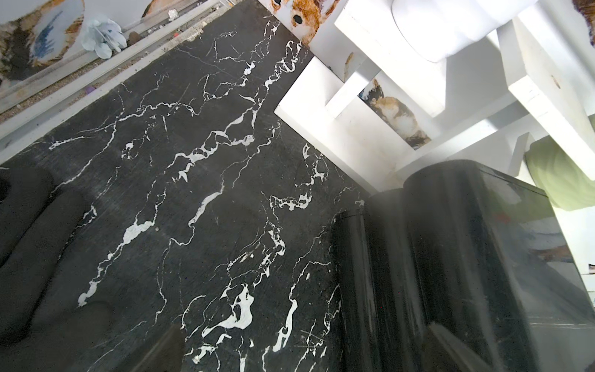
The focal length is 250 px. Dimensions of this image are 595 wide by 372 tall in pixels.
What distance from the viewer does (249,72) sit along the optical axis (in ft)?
1.266

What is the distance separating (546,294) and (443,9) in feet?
0.837

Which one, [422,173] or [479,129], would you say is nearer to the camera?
[422,173]

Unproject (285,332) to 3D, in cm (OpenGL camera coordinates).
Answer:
(-1.2, -14.8, -26.9)

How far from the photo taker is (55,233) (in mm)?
201

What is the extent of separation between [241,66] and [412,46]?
234 mm

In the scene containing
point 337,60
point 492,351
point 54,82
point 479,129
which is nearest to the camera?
point 492,351

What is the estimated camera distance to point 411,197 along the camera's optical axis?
233mm

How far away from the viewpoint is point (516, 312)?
166mm

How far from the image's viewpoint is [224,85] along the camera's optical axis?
1.165ft

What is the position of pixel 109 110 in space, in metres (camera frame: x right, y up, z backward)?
(-0.195, 0.073, -0.272)

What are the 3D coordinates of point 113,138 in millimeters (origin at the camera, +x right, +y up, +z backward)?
(-186, 44, -263)

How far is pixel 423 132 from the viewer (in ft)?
1.717

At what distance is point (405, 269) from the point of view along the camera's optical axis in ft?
0.748

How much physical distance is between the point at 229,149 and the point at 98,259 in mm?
167

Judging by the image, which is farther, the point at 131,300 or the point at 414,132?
the point at 414,132

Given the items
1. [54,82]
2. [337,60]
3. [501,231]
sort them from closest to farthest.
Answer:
[501,231]
[54,82]
[337,60]

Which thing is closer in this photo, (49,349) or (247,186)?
(49,349)

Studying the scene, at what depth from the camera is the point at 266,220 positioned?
12.12 inches

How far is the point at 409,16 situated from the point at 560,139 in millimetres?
192

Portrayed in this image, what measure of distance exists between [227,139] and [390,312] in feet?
0.846

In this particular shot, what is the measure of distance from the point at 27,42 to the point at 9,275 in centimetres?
21.9

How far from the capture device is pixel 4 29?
0.240m
